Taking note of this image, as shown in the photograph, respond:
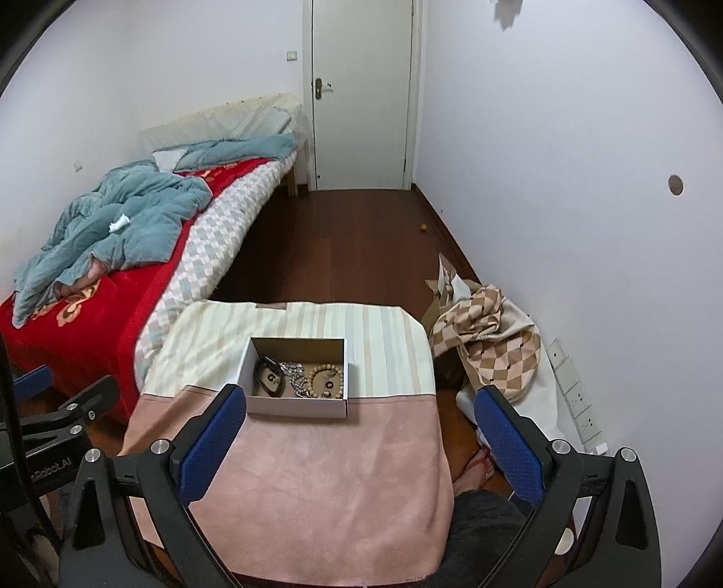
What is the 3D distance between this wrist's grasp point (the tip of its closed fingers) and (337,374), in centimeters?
38.5

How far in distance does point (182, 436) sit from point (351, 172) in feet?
8.28

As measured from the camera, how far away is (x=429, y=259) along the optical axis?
5.202 ft

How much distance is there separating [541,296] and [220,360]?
0.98 metres

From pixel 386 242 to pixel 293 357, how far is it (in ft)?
4.38

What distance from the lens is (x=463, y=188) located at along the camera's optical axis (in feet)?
4.55

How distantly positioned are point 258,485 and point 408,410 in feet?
0.92

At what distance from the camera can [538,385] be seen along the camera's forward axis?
2.428 ft

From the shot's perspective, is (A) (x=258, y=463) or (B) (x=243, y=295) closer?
(A) (x=258, y=463)

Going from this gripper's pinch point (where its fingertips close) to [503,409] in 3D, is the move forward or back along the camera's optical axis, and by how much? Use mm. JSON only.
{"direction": "back", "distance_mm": 41}

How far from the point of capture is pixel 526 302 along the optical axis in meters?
0.92

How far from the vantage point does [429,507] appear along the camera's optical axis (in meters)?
0.33

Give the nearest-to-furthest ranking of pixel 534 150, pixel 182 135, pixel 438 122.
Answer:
pixel 534 150 < pixel 438 122 < pixel 182 135

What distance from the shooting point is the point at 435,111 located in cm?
155.8

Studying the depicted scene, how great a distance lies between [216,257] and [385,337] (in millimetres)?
596

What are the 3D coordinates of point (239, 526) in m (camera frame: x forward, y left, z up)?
(0.291, 0.179, -0.327)

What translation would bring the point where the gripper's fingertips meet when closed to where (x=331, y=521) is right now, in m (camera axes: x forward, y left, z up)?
(0.184, 0.041, -0.272)

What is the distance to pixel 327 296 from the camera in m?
1.34

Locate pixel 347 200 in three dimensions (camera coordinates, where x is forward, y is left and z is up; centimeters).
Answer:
(218.9, 10.1, 87.8)

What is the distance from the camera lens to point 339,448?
0.40 metres

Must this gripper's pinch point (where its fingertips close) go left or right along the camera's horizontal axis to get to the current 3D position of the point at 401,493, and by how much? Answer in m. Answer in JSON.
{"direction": "right", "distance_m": 0.061}

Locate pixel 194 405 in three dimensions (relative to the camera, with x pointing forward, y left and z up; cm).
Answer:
(42.7, 30.7, -18.3)

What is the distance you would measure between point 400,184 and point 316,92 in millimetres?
1140

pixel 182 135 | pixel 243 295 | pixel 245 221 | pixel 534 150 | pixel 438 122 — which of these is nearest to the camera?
pixel 534 150

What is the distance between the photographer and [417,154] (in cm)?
213.9

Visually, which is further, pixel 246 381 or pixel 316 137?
pixel 316 137
